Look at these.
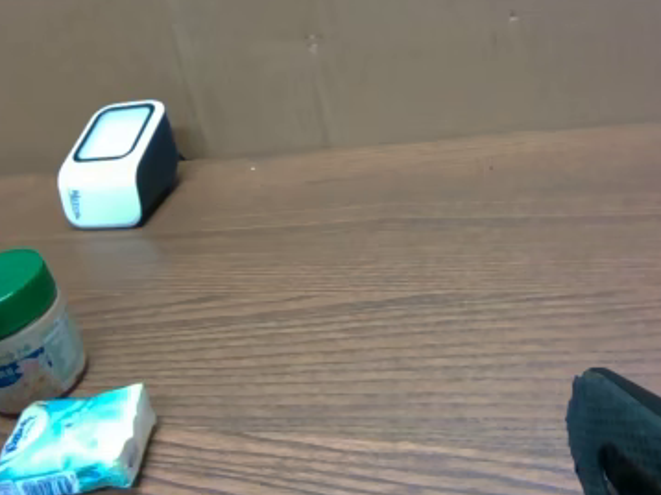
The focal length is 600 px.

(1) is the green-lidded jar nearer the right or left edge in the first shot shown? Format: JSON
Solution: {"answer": "left"}
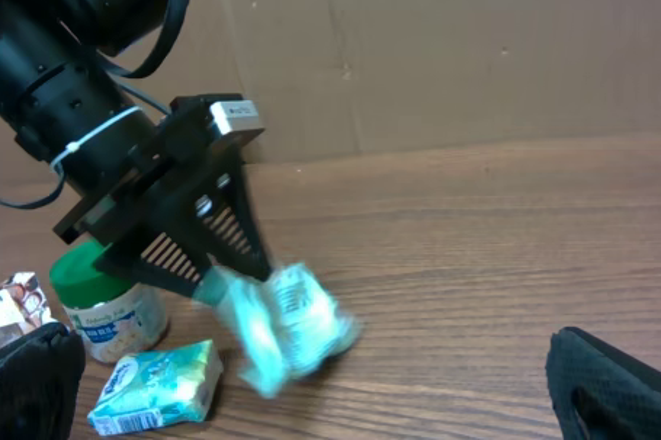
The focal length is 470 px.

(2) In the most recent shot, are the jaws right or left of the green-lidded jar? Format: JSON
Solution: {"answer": "right"}
